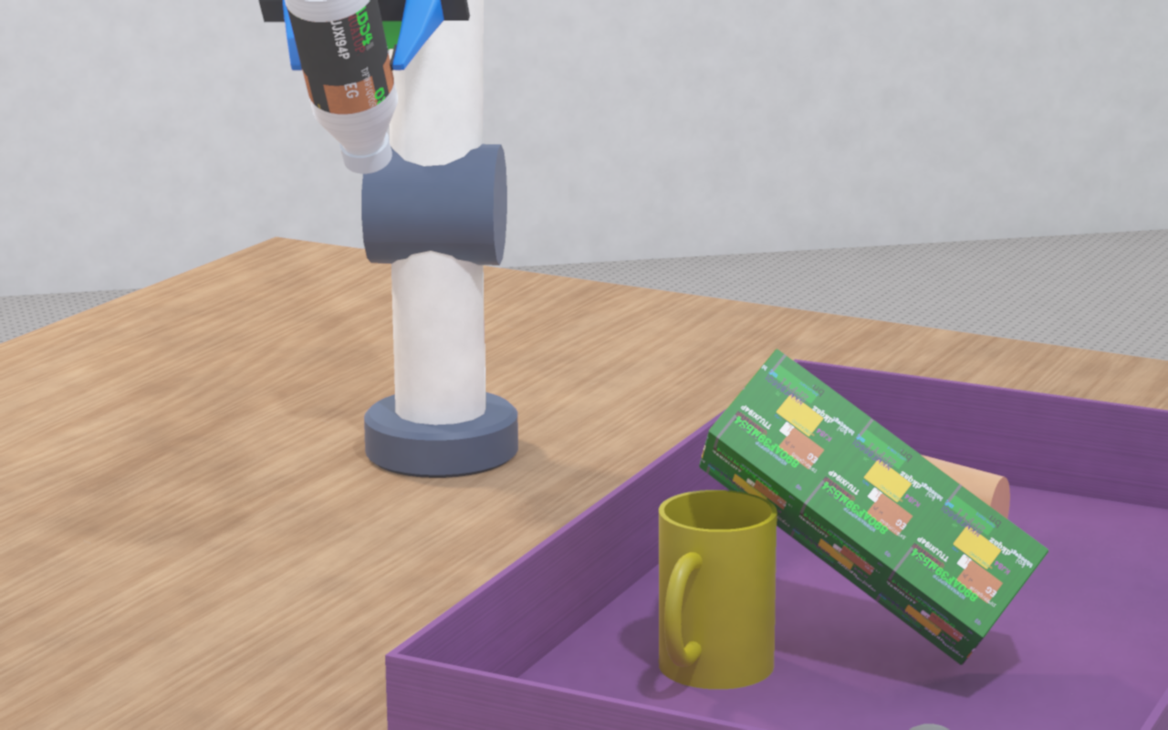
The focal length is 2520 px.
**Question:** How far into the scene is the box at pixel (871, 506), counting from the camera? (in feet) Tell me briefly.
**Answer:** Somewhere near 4.9 feet.

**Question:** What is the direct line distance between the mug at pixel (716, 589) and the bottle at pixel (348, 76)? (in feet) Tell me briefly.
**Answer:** ~1.2 feet

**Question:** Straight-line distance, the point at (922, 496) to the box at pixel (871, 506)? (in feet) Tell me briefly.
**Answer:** It comes to 0.1 feet.

